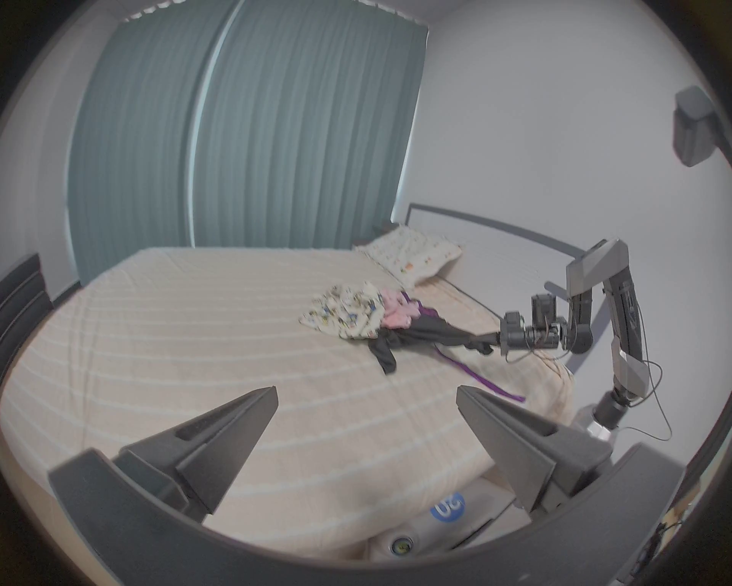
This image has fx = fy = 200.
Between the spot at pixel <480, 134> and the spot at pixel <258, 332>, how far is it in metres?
I'd say 1.49 m.
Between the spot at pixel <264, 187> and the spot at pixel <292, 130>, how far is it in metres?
I'd say 0.51 m.
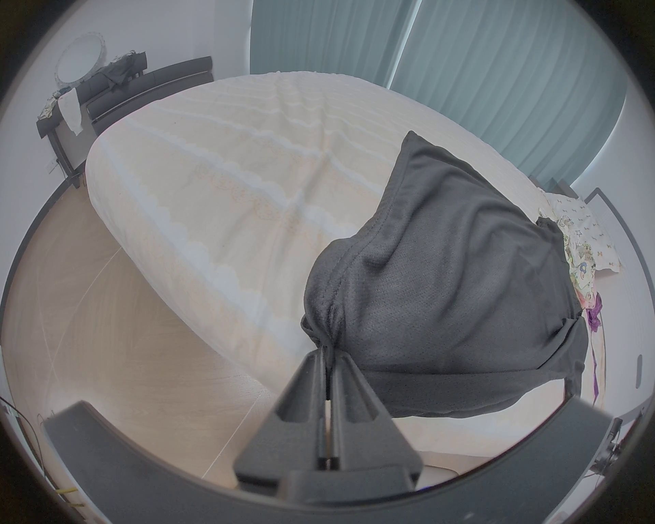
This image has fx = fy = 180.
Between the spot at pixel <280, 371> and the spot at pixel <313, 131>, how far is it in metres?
I'd say 0.27 m.
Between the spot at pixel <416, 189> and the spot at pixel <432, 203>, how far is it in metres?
I'd say 0.02 m.
